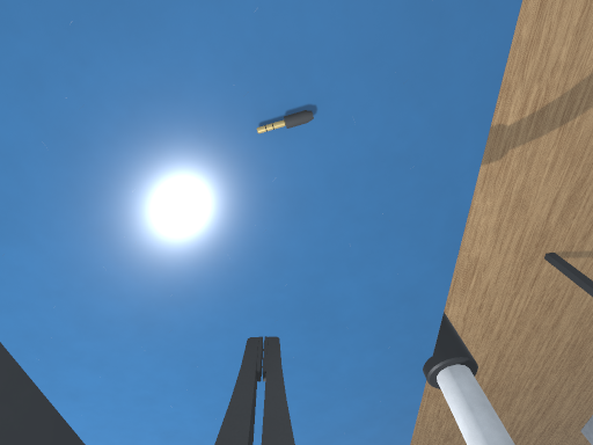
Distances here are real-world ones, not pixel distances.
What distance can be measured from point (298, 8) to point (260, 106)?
9.0cm

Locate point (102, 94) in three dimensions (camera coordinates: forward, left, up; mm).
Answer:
(296, 187, 123)

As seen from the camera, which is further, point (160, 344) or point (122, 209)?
point (160, 344)

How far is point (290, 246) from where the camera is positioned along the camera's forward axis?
400mm

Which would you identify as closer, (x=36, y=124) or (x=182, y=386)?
(x=36, y=124)

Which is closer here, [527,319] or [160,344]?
[160,344]

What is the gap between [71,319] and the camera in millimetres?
437

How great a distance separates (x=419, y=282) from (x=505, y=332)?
5.409 feet

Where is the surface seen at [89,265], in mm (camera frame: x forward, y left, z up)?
(394, 265, -56)

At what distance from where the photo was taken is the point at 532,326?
5.493ft

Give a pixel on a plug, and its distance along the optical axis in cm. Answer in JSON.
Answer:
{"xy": [288, 121], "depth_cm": 30.8}

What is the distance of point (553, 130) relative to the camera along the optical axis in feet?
3.679

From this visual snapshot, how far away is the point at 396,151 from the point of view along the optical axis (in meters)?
0.345

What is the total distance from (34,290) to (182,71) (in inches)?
13.91

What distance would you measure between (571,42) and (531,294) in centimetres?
114.0

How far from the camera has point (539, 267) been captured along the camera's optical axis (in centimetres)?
145.8

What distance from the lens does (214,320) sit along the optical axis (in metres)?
0.458

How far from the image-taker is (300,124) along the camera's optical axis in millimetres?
313
